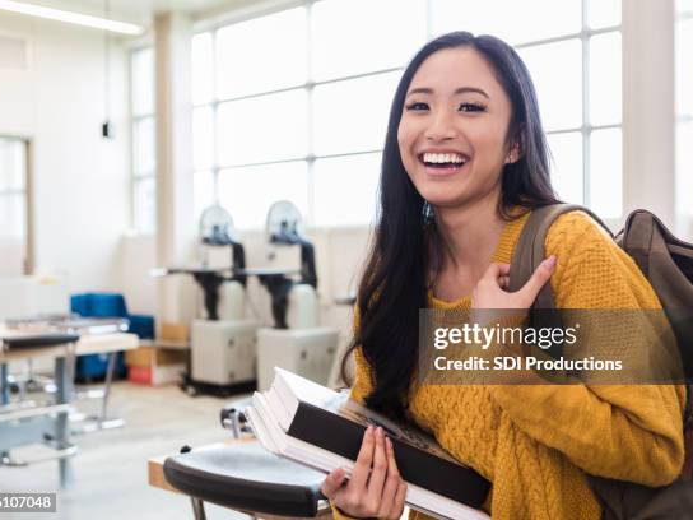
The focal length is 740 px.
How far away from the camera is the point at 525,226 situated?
3.46ft

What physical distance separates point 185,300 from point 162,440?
2.55 m

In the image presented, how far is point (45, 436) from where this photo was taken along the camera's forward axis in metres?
4.12

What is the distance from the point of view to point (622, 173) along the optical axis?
15.1 feet

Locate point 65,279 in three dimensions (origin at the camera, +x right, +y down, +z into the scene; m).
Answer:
(-2.78, 0.20, 7.35)

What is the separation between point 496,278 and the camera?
1.00m

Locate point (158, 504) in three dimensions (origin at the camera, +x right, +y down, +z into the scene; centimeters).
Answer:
(-98, 127, 388)

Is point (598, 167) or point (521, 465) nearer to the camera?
point (521, 465)

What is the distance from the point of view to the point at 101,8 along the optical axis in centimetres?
756

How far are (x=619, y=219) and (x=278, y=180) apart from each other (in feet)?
11.5

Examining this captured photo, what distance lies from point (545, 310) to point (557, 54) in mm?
4872

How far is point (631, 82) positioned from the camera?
450 cm

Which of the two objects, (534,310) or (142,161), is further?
(142,161)

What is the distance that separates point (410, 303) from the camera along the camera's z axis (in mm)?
1254

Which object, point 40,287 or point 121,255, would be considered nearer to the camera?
point 40,287

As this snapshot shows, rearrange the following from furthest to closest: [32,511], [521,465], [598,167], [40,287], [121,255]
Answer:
[121,255]
[40,287]
[598,167]
[32,511]
[521,465]

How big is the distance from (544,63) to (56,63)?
17.6 feet

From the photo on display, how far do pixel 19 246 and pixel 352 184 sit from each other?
3.85m

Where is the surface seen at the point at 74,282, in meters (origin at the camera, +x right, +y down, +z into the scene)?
(-3.04, 0.25, 8.32)

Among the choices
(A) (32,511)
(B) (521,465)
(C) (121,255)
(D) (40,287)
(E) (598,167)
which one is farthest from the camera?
(C) (121,255)

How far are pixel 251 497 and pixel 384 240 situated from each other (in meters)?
0.64

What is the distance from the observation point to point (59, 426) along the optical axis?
4111mm

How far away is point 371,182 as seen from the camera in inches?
261
